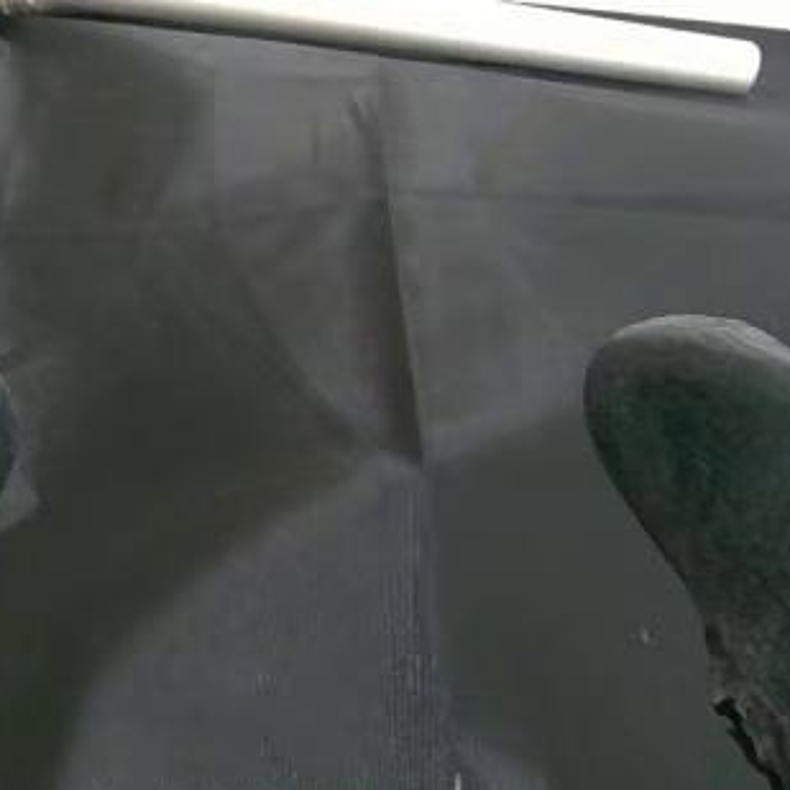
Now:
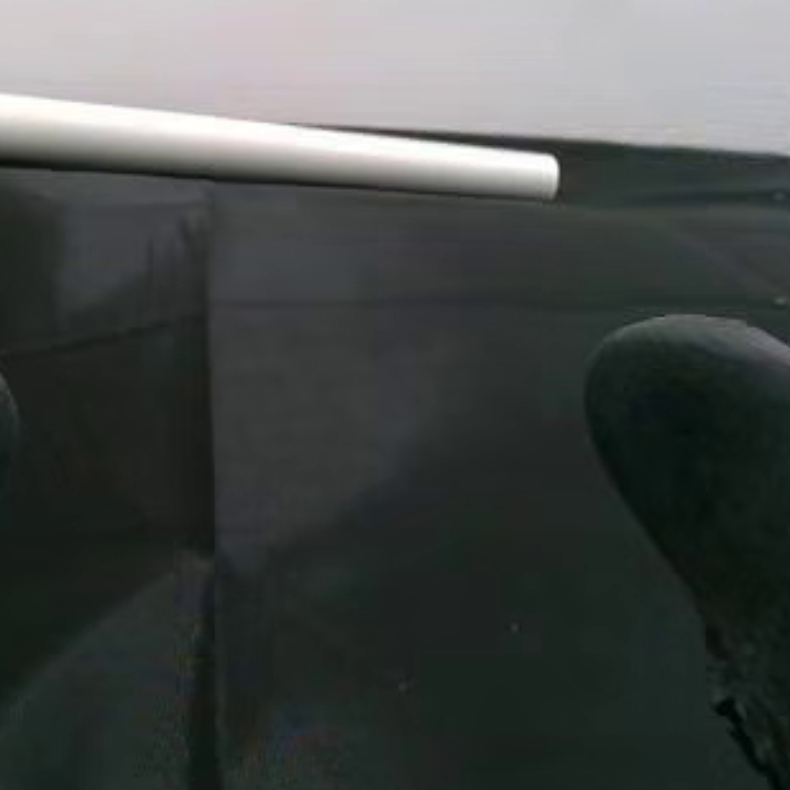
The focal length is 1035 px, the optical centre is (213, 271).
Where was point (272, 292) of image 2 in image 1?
[447, 176]
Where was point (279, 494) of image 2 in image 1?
[481, 397]
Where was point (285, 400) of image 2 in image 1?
[474, 293]
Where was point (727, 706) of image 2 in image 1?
on the gripper
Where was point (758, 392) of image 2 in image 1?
on the gripper
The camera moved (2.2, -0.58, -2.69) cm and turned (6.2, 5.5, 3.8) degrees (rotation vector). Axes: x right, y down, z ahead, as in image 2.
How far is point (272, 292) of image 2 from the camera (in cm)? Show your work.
Match in image 1: (447, 176)
Lens distortion: small
Without the rotation = (447, 176) rotated by (-6.2, -5.5, -3.8) degrees = (341, 277)
Shift in x = 341 - 272 = 69 px
Pixels from centre = 341 - 213 = 128 px
Depth = (focal length · move right - pixels from centre · move ahead) / shift = (1035 · 2.2 - 128 · (-2.69)) / 69 = (2277 - (-344.32)) / 69 = 2621.32 / 69 = 38.0 cm
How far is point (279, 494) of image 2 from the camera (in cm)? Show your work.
Match in image 1: (481, 397)
Lens distortion: small
Without the rotation = (481, 397) rotated by (-6.2, -5.5, -3.8) degrees = (392, 494)
Shift in x = 392 - 279 = 113 px
Pixels from centre = 392 - 213 = 179 px
Depth = (focal length · move right - pixels from centre · move ahead) / shift = (1035 · 2.2 - 179 · (-2.69)) / 113 = (2277 - (-481.51)) / 113 = 2758.51 / 113 = 24.4 cm
